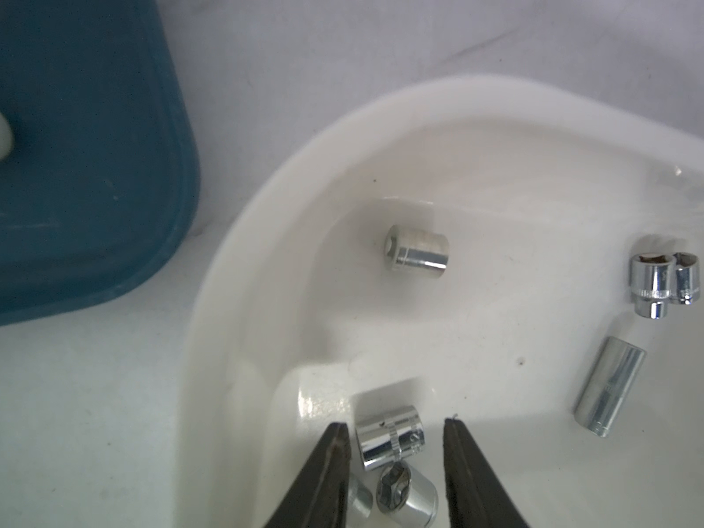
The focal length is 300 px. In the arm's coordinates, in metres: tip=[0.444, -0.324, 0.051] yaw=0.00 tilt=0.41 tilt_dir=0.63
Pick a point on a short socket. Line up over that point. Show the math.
Short socket: pixel (416, 252)
Spot straight below the gripper: (362, 383)
Error right in the image ≈ 0.020 m
Error up in the image ≈ 0.050 m
Image right, in the arm's axes = (cos(yaw), sin(yaw)) = (cos(0.00), sin(0.00)) = (1.000, 0.000)
Image up, in the arm's axes = (-sin(yaw), cos(yaw)) = (0.000, 1.000)
Move = error right · image right + error up · image up = 0.020 · (1.000, 0.000) + 0.050 · (0.000, 1.000) = (0.020, 0.050) m
New position = tip + move = (0.444, -0.324) + (0.020, 0.050) = (0.464, -0.274) m
Length of the move = √(0.020² + 0.050²) = 0.054 m
Lined up before moving (within 0.02 m)? 0.054 ≥ 0.02, so no
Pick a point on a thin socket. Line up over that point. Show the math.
Thin socket: pixel (361, 500)
Spot straight below the gripper: (362, 383)
Error right in the image ≈ -0.003 m
Error up in the image ≈ -0.052 m
Image right, in the arm's axes = (cos(yaw), sin(yaw)) = (cos(0.00), sin(0.00)) = (1.000, 0.000)
Image up, in the arm's axes = (-sin(yaw), cos(yaw)) = (0.000, 1.000)
Move = error right · image right + error up · image up = -0.003 · (1.000, 0.000) + (-0.052) · (0.000, 1.000) = (-0.003, -0.052) m
New position = tip + move = (0.444, -0.324) + (-0.003, -0.052) = (0.441, -0.376) m
Length of the move = √((-0.003)² + (-0.052)²) = 0.052 m
Lined up before moving (within 0.02 m)? 0.052 ≥ 0.02, so no
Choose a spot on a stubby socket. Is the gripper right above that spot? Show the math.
Stubby socket: pixel (405, 500)
Spot straight below the gripper: (362, 383)
Error right in the image ≈ 0.013 m
Error up in the image ≈ -0.047 m
Image right, in the arm's axes = (cos(yaw), sin(yaw)) = (cos(0.00), sin(0.00)) = (1.000, 0.000)
Image up, in the arm's axes = (-sin(yaw), cos(yaw)) = (0.000, 1.000)
Move = error right · image right + error up · image up = 0.013 · (1.000, 0.000) + (-0.047) · (0.000, 1.000) = (0.013, -0.047) m
New position = tip + move = (0.444, -0.324) + (0.013, -0.047) = (0.457, -0.371) m
Length of the move = √(0.013² + (-0.047)²) = 0.049 m
Lined up (within 0.02 m)? 0.049 ≥ 0.02, so no
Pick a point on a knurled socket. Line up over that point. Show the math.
Knurled socket: pixel (390, 439)
Spot straight below the gripper: (362, 383)
Error right in the image ≈ 0.009 m
Error up in the image ≈ -0.022 m
Image right, in the arm's axes = (cos(yaw), sin(yaw)) = (cos(0.00), sin(0.00)) = (1.000, 0.000)
Image up, in the arm's axes = (-sin(yaw), cos(yaw)) = (0.000, 1.000)
Move = error right · image right + error up · image up = 0.009 · (1.000, 0.000) + (-0.022) · (0.000, 1.000) = (0.009, -0.022) m
New position = tip + move = (0.444, -0.324) + (0.009, -0.022) = (0.453, -0.346) m
Length of the move = √(0.009² + (-0.022)²) = 0.024 m
Lined up before moving (within 0.02 m)? 0.024 ≥ 0.02, so no
